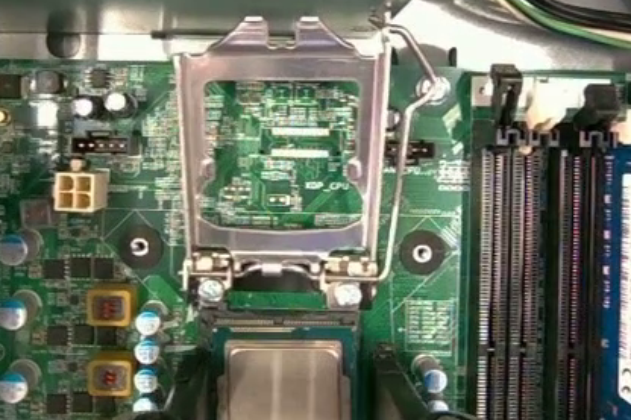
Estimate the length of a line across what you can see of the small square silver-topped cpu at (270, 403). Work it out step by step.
Physical span ≈ 3.4 cm
Edge pixels: (219, 403), (349, 403)
Span in the image = 349 - 219 = 130 px
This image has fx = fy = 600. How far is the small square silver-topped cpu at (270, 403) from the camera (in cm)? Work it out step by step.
Depth = focal length · physical span / span in the image = 600 · 3.4 / 130 = 15.7 cm
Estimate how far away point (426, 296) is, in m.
0.160
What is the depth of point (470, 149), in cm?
15.9
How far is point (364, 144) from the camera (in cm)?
14.9
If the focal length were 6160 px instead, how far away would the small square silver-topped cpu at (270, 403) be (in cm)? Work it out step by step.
Depth = focal length · physical span / span in the image = 6160 · 3.4 / 130 = 161.1 cm
